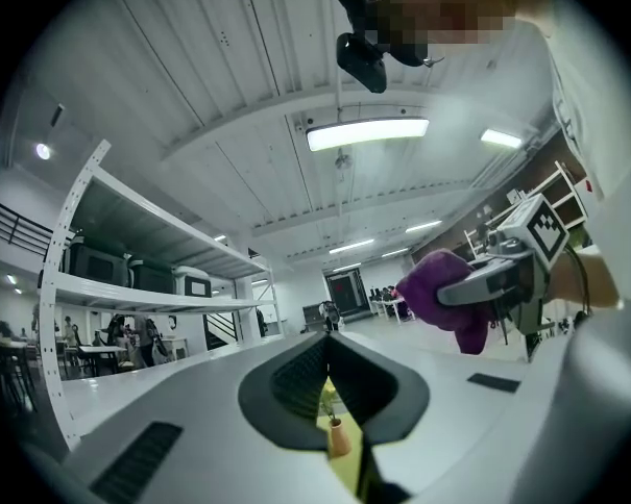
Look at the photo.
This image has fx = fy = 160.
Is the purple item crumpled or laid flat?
Crumpled
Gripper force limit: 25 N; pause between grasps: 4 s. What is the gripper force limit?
25 N
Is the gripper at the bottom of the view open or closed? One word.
Closed
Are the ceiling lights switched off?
No, they are on.
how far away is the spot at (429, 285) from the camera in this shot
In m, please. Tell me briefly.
The depth is 0.17 metres.
